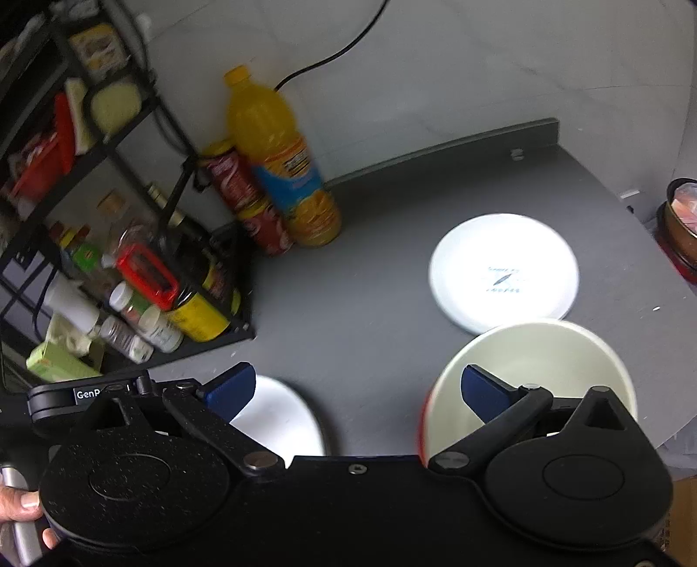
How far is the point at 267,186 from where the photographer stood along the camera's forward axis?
391 millimetres

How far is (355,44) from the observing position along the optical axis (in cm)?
31.9

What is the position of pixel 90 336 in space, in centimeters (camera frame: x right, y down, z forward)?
(-44.3, 8.1, 39.6)

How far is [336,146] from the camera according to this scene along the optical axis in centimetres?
45.4

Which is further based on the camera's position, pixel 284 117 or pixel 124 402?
pixel 284 117

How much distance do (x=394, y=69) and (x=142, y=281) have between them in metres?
0.42

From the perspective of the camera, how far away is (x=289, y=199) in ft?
1.33

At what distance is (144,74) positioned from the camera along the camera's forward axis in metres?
0.27

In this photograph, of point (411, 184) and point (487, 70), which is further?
point (411, 184)

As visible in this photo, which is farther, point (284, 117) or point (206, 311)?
point (206, 311)

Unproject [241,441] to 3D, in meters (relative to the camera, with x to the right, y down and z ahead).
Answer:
(-0.025, 0.033, 0.062)

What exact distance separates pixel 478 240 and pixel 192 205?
422 millimetres

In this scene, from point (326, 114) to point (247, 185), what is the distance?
0.493 ft

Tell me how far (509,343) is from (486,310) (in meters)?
0.13

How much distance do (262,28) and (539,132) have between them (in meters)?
0.46

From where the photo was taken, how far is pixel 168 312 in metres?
0.36

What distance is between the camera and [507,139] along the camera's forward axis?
45.6 cm

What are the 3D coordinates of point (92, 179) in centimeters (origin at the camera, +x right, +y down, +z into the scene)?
(-43.4, -17.6, 37.5)

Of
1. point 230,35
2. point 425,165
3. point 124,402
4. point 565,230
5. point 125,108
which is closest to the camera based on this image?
point 124,402

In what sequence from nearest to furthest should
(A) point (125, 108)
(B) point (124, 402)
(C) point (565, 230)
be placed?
1. (B) point (124, 402)
2. (A) point (125, 108)
3. (C) point (565, 230)

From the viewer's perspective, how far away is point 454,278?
0.36 meters

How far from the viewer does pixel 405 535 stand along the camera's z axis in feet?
0.13

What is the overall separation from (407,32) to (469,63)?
0.10m
